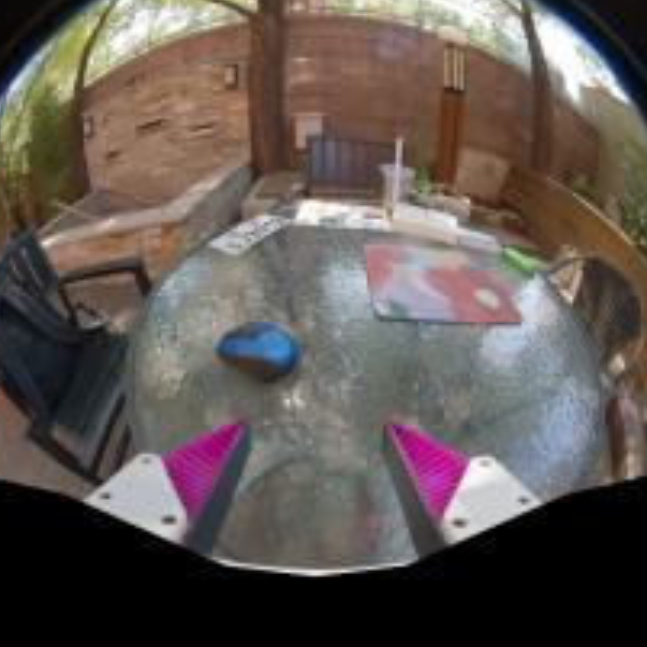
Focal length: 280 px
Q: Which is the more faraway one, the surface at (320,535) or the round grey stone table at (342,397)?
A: I think the round grey stone table at (342,397).
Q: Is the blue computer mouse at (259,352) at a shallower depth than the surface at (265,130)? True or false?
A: True.
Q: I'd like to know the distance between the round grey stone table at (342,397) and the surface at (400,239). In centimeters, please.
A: I get 37.8 cm.
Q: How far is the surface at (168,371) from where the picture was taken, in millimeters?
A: Roughly 286 mm.
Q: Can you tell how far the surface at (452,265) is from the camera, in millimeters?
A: 473 mm.
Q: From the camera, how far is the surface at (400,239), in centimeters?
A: Maybe 53.4 cm.
